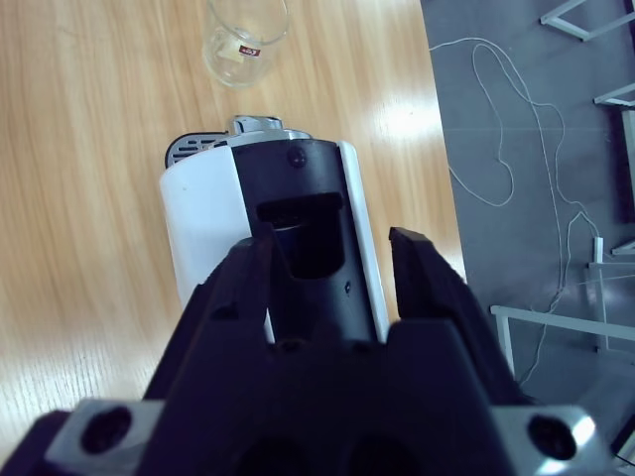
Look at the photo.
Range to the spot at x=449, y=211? 0.48 metres
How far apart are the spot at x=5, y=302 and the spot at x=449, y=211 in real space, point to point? 0.54 metres
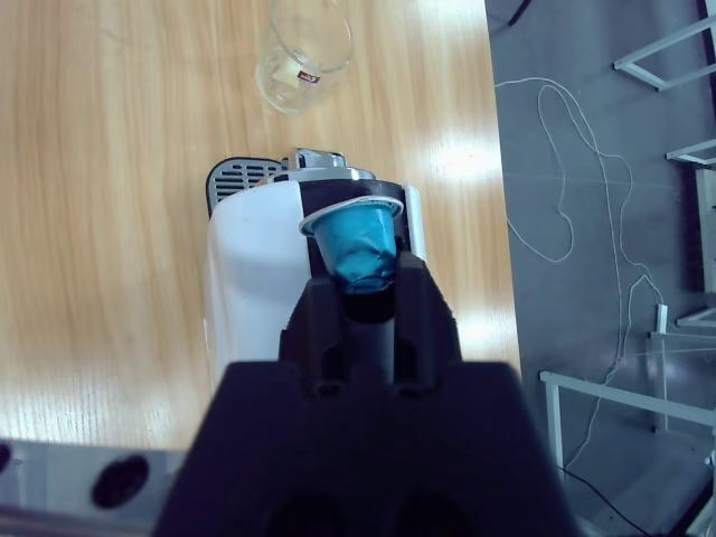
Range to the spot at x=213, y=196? 0.28 metres
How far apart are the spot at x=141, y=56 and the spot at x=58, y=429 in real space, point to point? 0.31 metres
